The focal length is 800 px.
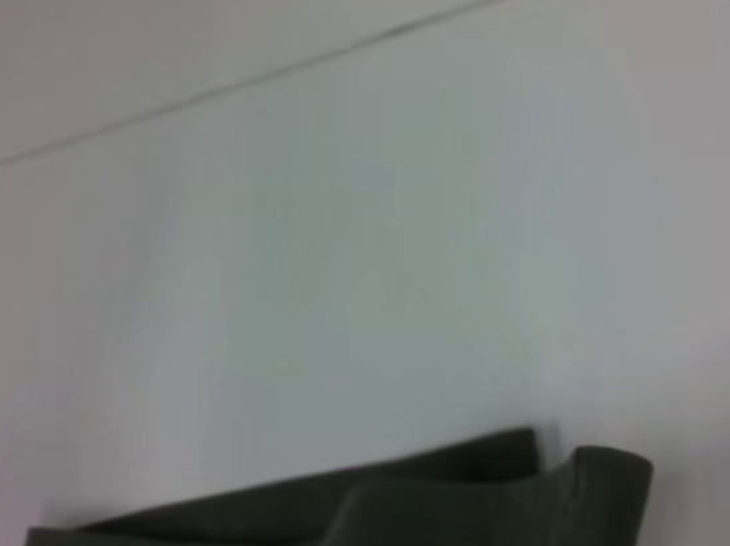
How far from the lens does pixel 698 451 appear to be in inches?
9.47

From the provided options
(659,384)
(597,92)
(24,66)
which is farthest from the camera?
(24,66)

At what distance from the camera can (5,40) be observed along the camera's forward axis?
1.724 ft

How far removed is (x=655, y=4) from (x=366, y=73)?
123 millimetres

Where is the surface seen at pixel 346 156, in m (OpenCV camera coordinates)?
(-0.008, -0.051, 0.350)

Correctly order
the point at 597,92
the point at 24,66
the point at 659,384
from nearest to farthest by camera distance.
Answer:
the point at 659,384, the point at 597,92, the point at 24,66

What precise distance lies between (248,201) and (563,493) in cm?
20.1

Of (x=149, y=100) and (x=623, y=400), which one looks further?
(x=149, y=100)

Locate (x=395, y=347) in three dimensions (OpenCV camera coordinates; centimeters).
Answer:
(1.2, 2.8, 30.3)

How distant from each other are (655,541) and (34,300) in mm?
320

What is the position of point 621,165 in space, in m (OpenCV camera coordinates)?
(0.090, -0.038, 0.286)

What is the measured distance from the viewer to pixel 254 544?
0.30 metres

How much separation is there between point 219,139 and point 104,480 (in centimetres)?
16.8

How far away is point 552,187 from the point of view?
0.30 m

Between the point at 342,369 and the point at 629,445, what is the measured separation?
4.35 inches

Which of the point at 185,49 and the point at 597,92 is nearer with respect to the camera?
the point at 597,92

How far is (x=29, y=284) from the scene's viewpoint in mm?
425

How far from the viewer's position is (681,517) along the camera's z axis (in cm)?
23.7

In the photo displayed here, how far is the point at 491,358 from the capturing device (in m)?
0.28

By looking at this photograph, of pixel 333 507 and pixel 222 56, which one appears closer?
pixel 333 507

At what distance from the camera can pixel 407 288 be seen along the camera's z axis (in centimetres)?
31.1

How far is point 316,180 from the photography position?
0.35 m

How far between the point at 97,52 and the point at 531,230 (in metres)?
0.30
